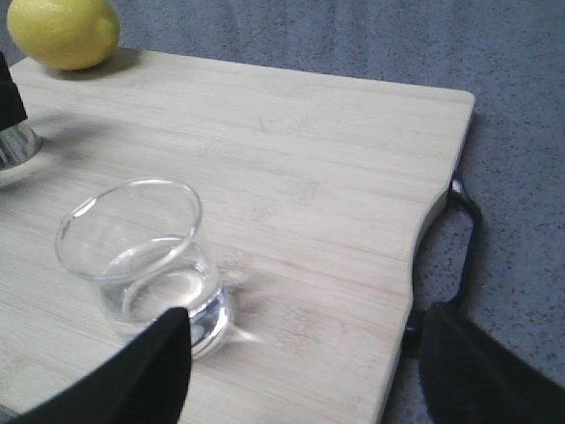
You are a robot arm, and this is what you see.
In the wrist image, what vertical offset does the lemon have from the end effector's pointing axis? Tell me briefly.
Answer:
Roughly 7 cm up.
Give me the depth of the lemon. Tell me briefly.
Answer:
I'd say 34 cm.
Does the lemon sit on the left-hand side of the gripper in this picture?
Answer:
yep
